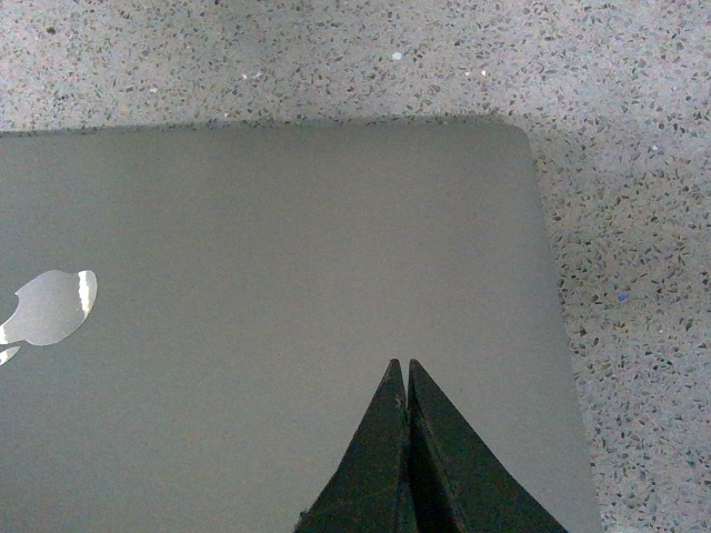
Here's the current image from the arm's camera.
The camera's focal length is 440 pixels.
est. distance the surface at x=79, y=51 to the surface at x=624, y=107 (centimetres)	26.7
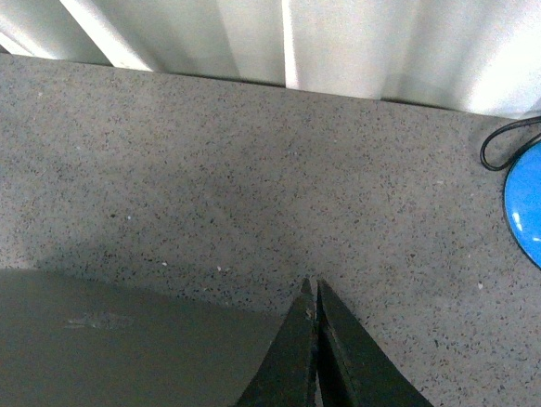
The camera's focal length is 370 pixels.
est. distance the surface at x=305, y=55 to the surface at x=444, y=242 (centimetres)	19.4
